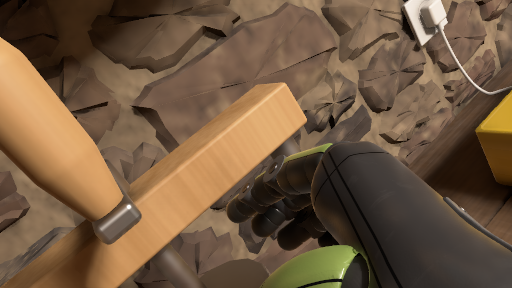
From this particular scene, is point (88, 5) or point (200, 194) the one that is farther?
point (88, 5)

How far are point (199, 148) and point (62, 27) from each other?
331 mm

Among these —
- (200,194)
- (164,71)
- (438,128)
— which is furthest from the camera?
(438,128)

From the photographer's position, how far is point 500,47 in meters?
0.84

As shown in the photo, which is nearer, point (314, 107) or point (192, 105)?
point (192, 105)

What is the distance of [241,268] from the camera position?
0.31 m

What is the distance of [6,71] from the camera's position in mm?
129

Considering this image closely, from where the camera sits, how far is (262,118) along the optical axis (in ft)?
0.87

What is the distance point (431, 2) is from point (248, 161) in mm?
592

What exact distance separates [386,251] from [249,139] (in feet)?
0.58

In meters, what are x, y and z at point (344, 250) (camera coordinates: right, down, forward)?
(0.023, 0.027, 0.100)

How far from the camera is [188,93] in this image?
53.2cm

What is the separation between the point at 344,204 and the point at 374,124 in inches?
24.77

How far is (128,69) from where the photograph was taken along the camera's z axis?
1.679 ft

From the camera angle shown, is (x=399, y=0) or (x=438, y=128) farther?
(x=438, y=128)

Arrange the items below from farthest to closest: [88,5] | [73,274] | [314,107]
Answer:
[314,107] → [88,5] → [73,274]

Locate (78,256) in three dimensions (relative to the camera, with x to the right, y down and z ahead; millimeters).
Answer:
(-99, 63, 220)

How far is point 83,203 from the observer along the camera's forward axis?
0.15 meters

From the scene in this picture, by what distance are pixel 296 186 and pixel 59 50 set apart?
1.379ft

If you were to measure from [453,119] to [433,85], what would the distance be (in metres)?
0.09

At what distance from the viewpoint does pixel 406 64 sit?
71.6 cm

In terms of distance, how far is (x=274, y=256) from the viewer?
0.64m

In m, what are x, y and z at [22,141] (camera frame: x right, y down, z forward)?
(-0.079, -0.001, 0.133)
